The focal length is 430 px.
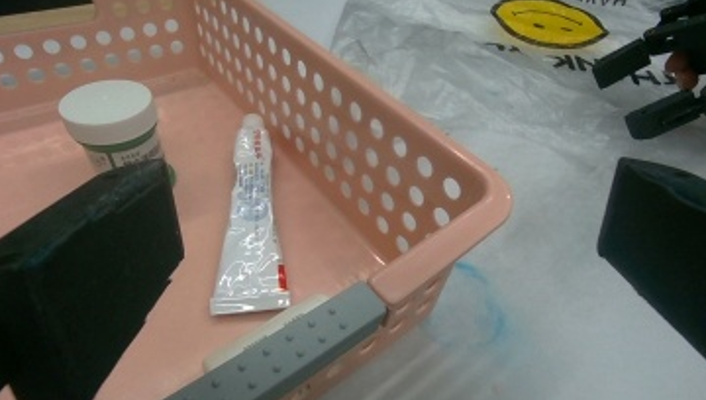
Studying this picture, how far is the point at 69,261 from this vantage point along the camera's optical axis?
59 millimetres

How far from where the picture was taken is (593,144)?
303mm

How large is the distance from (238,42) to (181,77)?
8.1cm

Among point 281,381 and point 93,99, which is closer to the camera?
point 281,381

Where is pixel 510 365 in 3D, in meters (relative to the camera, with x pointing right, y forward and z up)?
(0.069, 0.183, -0.073)

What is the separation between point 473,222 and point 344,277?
3.77 inches

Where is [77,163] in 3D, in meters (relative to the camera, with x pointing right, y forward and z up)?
(-0.162, 0.255, 0.021)

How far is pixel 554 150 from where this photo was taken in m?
0.296

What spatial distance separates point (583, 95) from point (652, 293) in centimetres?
32.7

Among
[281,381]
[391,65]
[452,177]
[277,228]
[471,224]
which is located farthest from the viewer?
[391,65]

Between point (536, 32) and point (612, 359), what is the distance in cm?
34.7

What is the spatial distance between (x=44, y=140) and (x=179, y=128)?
0.078 meters

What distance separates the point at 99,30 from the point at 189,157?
0.362ft

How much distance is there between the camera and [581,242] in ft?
0.779

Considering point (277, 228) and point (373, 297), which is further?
point (277, 228)

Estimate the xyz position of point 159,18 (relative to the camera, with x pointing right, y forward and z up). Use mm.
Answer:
(-135, 302, 127)

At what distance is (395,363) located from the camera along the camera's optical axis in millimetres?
181

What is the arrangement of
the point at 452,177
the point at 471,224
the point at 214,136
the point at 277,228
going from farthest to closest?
the point at 214,136 > the point at 277,228 > the point at 452,177 > the point at 471,224

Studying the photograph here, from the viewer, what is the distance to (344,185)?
0.223 meters

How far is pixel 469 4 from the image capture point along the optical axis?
45.2 cm

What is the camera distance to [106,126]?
0.196 metres

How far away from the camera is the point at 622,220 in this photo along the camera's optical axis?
7.5cm

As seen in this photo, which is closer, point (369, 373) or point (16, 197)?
point (369, 373)
